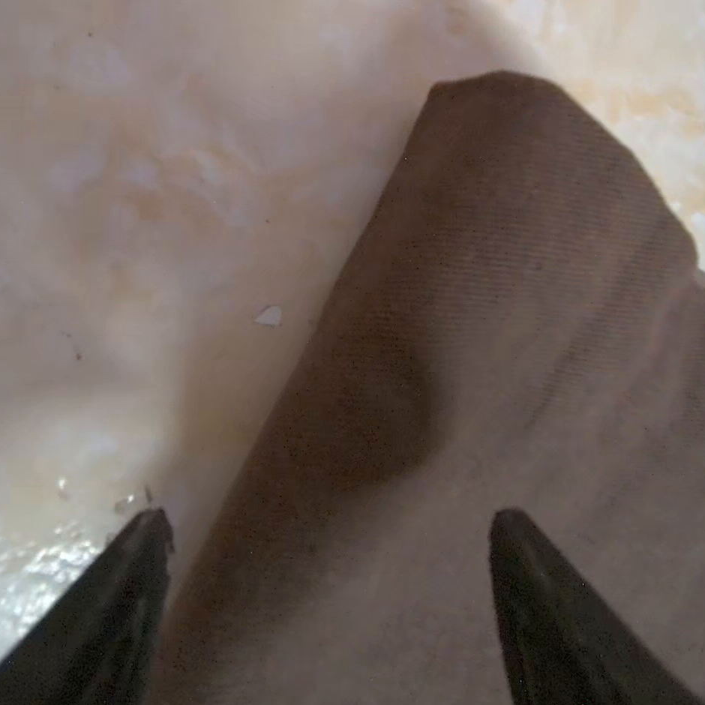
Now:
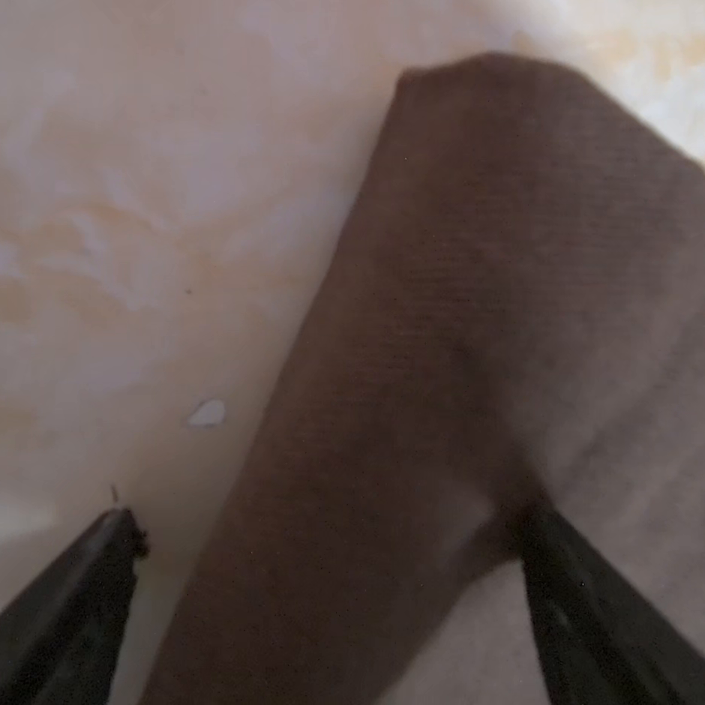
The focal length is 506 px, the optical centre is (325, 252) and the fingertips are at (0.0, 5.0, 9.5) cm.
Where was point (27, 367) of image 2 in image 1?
[152, 257]
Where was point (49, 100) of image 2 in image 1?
[193, 70]
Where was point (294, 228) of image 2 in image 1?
[344, 187]
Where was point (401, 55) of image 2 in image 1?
[430, 75]
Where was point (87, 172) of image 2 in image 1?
[210, 123]
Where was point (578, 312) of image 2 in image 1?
[555, 234]
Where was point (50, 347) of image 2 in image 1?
[170, 244]
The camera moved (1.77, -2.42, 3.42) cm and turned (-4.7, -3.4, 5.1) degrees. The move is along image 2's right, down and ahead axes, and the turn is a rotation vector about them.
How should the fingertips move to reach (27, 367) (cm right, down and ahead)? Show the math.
In image 1: (152, 257)
Lens distortion: small
With the camera's turn undone = (152, 257) rotated by (4.7, 3.4, -5.1) degrees = (184, 230)
Shift in x = 184 - 27 = 157 px
Pixels from centre = 184 - 325 = -141 px
Depth = (focal length * move right - pixels from centre * move ahead) / shift = (506 * 1.77 - (-141) * 3.42) / 157 = (895.62 - (-482.22)) / 157 = 1377.84 / 157 = 8.8 cm
Right of the camera = (x - centre x) * depth / focal length = (27 - 325) * 8.8 / 506 = -5.2 cm
Down from the camera = (y - centre y) * depth / focal length = (367 - 252) * 8.8 / 506 = 2.0 cm
From the fingertips = (right, down, depth) - fingertips = (-5.2, 2.0, 8.8) - (0.0, 5.0, 9.5) = (-5.2, -3.0, -0.7) cm
Would closing now pinch that exact spot? no
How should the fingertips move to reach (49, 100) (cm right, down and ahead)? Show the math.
In image 1: (193, 70)
Lens distortion: small
With the camera's turn undone = (193, 70) rotated by (4.7, 3.4, -5.1) degrees = (203, 36)
Shift in x = 203 - 49 = 154 px
Pixels from centre = 203 - 325 = -122 px
Depth = (focal length * move right - pixels from centre * move ahead) / shift = (506 * 1.77 - (-122) * 3.42) / 154 = (895.62 - (-417.24)) / 154 = 1312.86 / 154 = 8.5 cm
Right of the camera: about -4.7 cm
Down from the camera: about -2.4 cm
From the fingertips = (right, down, depth) - fingertips = (-4.7, -2.4, 8.5) - (0.0, 5.0, 9.5) = (-4.7, -7.4, -1.0) cm
Would closing now pinch that exact spot? no
